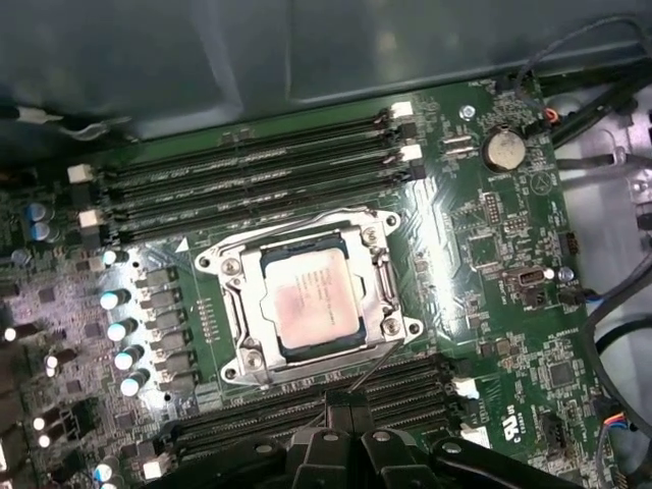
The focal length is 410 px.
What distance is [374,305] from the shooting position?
0.198m

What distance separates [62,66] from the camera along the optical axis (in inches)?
4.81

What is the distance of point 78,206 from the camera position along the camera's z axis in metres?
0.177

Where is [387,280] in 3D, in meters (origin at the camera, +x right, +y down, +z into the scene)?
(0.031, 0.016, 0.200)

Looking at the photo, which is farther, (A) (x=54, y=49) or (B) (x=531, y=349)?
(B) (x=531, y=349)

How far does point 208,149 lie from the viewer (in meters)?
0.192

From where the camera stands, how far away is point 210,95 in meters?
0.167

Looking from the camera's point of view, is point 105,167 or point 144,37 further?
point 105,167

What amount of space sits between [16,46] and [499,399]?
244 millimetres

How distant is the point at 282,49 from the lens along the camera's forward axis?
0.139 meters

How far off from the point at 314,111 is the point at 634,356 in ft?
0.756

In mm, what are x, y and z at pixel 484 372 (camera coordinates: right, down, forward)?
(84, 65, 211)

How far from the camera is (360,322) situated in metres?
0.197

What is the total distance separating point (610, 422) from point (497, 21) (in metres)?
0.197

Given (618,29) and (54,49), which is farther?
(618,29)

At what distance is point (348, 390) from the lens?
7.73 inches

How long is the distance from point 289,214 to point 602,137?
192 millimetres

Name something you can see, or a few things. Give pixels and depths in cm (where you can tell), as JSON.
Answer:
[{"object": "thin wire lever", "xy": [368, 373]}, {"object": "cpu cover", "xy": [236, 306], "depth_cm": 19.4}]
